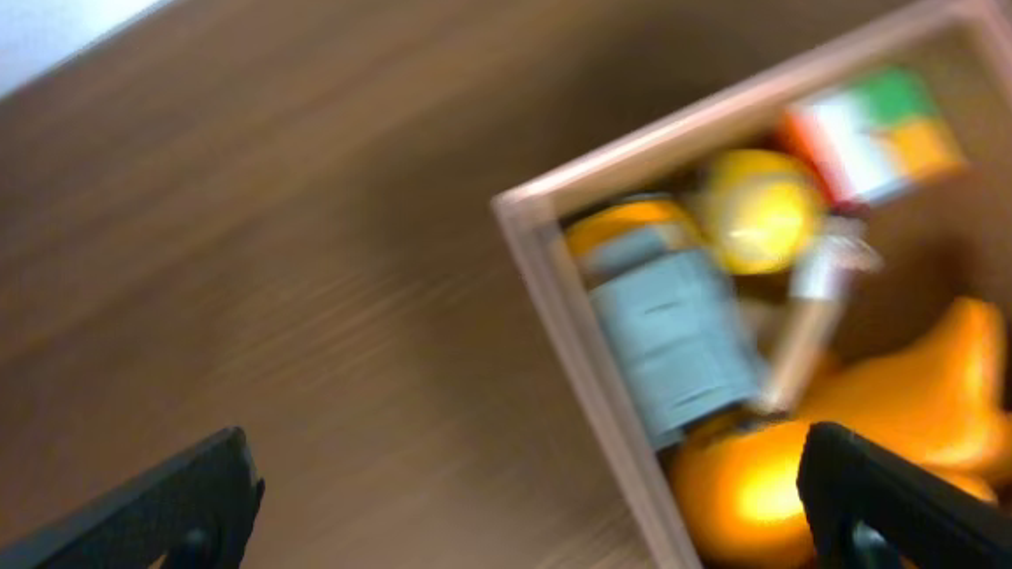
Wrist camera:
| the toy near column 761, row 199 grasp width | 51mm |
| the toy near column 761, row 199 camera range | 241mm |
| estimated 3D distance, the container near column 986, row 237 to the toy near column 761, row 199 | 100mm |
